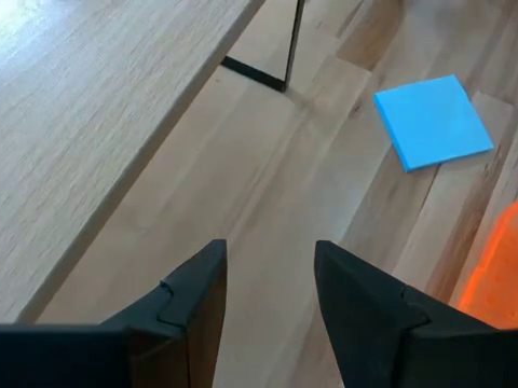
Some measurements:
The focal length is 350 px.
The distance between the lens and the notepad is 29 cm.
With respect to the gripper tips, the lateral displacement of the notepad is 15 cm to the right.
